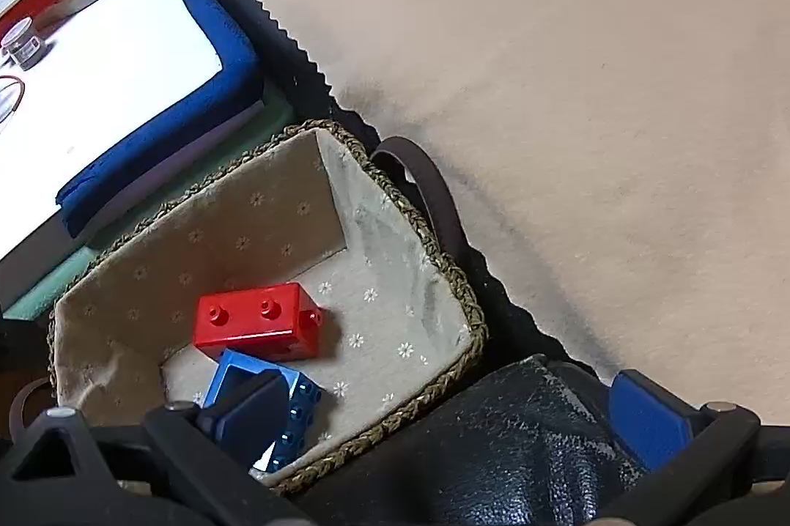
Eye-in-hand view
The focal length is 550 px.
Question: Is the red brick located at (256, 320) narrow enough relative to a 2 centimetres gripper opening? Write 1 for yes and 0 for no.
Answer: 0

Question: The red brick located at (256, 320) stays put; if you carried the basket located at (440, 265) there, would you move it right or left across the image?
Answer: Left

